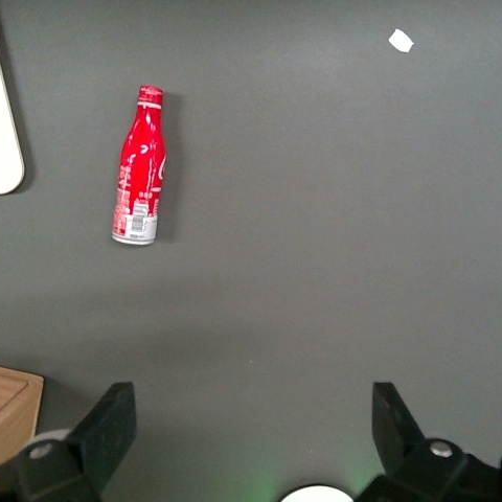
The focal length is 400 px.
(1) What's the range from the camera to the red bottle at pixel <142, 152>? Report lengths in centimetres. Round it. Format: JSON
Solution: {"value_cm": 47}
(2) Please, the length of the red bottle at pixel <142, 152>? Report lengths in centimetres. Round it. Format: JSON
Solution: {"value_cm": 19}
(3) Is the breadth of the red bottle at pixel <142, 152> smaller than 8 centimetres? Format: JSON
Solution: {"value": true}
